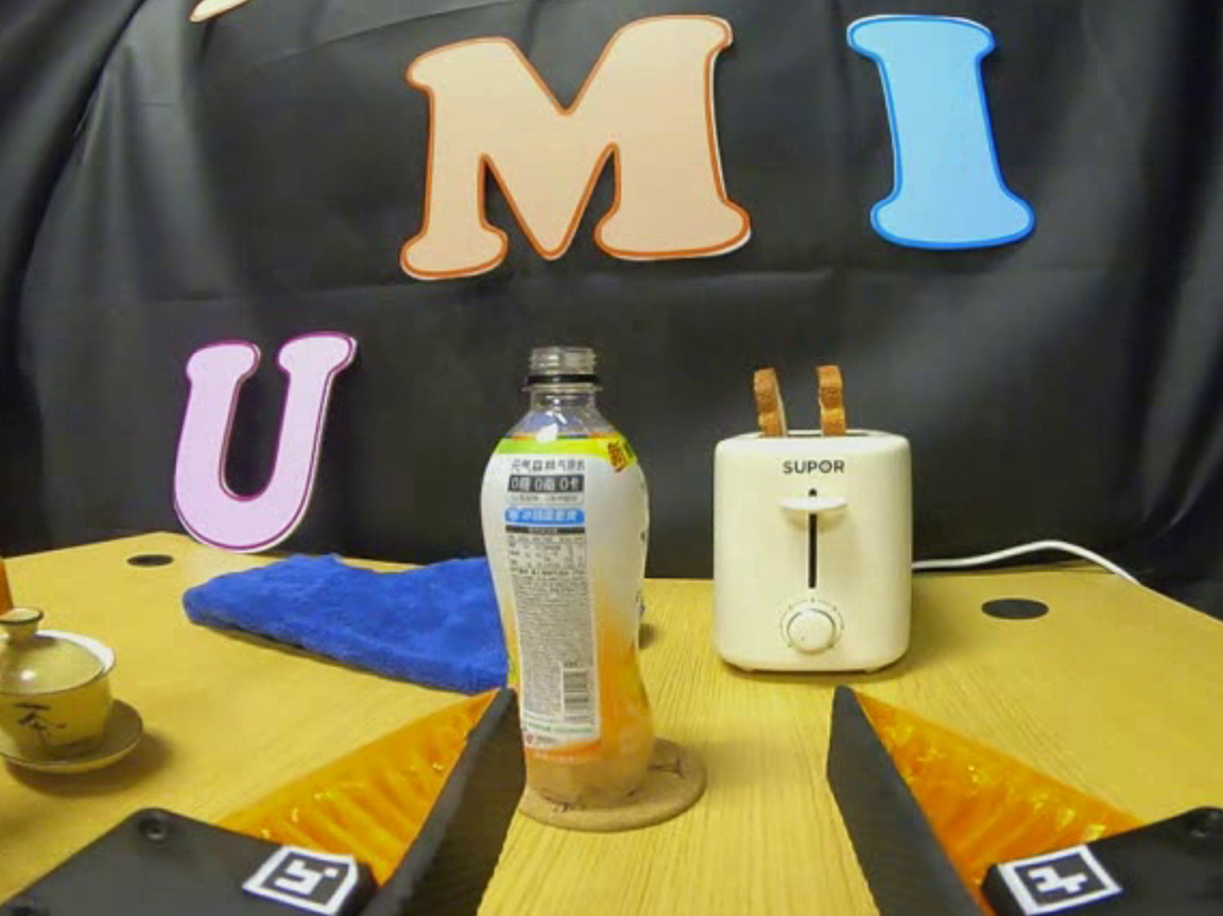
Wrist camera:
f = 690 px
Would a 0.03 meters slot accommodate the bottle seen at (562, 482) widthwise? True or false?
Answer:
false
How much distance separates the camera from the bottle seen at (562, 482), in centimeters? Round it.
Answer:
23 centimeters
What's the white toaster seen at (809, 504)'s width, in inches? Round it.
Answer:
5 inches
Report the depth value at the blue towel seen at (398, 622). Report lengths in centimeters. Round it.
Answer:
42 centimeters
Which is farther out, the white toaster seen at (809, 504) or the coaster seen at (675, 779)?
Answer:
the white toaster
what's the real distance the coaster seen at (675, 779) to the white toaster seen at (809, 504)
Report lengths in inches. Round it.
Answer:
7 inches
